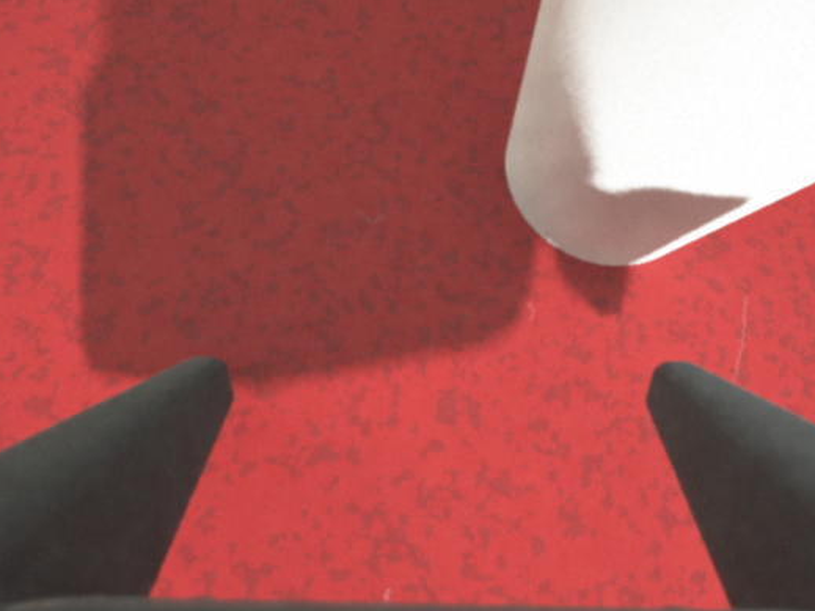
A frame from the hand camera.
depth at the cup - 56 millimeters
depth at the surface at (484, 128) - 120 millimeters
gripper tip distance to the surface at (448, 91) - 77 millimeters
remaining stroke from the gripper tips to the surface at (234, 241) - 27 millimeters
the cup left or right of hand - right
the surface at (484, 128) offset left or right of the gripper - right: 11 millimeters
